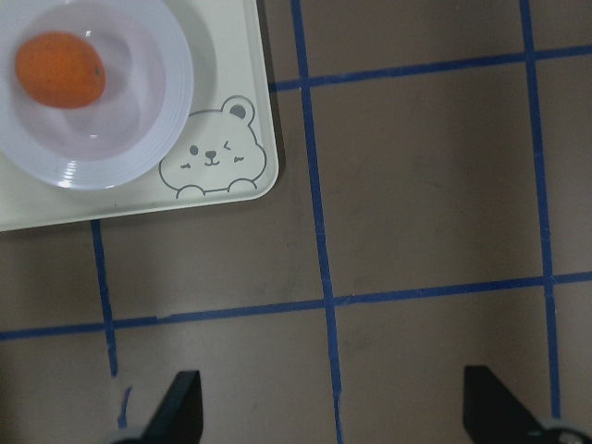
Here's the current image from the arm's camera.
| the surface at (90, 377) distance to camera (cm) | 48 |
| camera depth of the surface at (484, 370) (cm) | 14 |
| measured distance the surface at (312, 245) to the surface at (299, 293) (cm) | 6 |
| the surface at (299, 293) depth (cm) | 47 |
